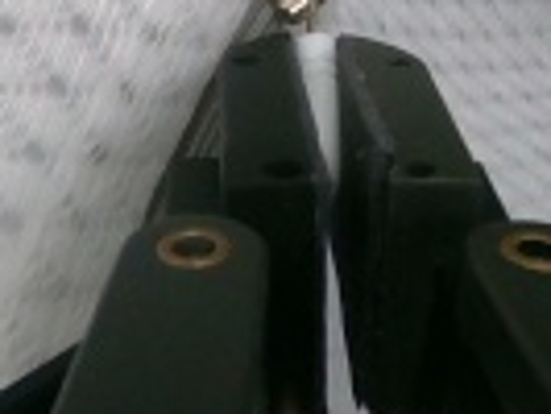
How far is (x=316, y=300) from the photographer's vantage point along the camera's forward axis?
90 millimetres

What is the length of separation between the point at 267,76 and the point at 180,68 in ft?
0.085

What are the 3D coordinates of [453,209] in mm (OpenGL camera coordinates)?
(16, 0, -82)

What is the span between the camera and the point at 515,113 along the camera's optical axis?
0.162 m

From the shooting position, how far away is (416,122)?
0.092m

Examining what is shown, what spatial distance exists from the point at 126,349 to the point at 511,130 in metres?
0.112

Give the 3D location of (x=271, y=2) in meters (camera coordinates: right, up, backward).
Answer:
(-0.001, 0.032, -0.138)

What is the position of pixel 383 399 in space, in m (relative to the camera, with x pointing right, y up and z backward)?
(0.010, -0.018, -0.089)

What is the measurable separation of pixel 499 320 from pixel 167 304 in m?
0.025

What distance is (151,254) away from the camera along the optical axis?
0.251 feet

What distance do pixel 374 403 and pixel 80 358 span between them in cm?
3.5

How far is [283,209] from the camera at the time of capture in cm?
8.6

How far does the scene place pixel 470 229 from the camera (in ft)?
0.272

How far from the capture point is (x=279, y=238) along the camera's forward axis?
0.283ft

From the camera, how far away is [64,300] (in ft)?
0.395

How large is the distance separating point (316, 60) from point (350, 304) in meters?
0.038

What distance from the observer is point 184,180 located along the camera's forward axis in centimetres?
9.6
